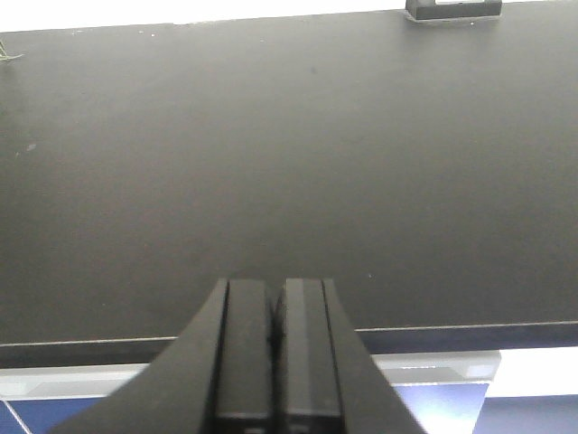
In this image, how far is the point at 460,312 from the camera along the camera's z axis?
25.8cm

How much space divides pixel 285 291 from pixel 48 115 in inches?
20.33

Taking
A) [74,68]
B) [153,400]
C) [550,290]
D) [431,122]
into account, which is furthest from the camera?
[74,68]

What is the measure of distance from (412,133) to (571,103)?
177mm

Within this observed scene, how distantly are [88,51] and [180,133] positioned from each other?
409mm

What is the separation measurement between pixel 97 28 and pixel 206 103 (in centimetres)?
58.9

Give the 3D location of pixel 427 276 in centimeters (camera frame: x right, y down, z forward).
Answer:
(9.4, 5.0, 28.3)

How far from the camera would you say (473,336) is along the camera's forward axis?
25.4 centimetres

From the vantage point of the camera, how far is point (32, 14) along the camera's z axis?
3.156 feet

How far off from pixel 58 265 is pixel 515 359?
30.2cm

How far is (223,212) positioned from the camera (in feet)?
1.158

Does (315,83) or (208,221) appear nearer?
(208,221)

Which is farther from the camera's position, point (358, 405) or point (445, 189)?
point (445, 189)

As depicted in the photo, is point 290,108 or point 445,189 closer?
point 445,189

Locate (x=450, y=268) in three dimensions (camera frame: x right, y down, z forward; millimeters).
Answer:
(110, 46, 288)

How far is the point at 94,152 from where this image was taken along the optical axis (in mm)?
449

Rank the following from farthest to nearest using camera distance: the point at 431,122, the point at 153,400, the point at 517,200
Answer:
the point at 431,122
the point at 517,200
the point at 153,400

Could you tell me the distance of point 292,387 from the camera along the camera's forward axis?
0.078 metres

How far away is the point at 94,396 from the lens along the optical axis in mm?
332

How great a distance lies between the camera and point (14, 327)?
27.3 centimetres

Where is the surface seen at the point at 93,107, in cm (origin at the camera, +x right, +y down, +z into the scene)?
(-22.4, -10.9, 54.4)

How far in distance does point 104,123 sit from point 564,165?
454 mm

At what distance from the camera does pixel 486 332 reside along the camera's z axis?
0.253 meters
